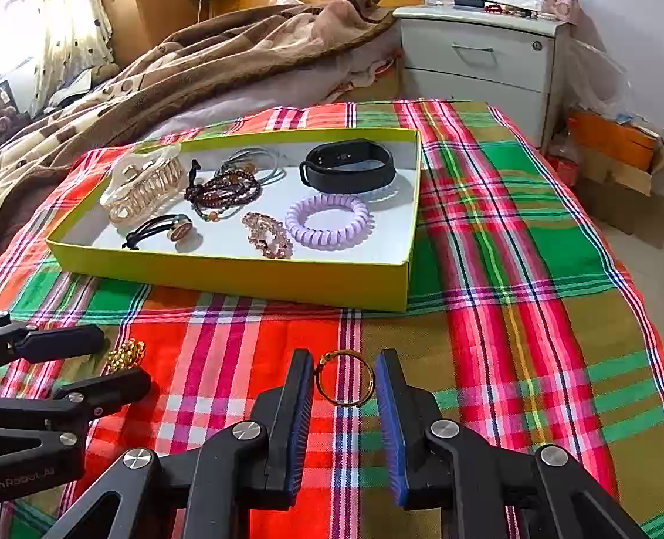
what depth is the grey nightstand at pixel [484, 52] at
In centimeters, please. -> about 66.3 cm
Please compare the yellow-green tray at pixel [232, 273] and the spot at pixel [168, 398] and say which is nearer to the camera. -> the spot at pixel [168, 398]
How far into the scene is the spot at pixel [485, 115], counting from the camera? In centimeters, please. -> about 33.9 cm
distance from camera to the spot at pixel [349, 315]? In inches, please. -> about 7.1 in
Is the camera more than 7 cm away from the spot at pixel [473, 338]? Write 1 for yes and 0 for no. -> 1
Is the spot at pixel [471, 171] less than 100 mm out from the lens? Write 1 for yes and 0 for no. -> 0
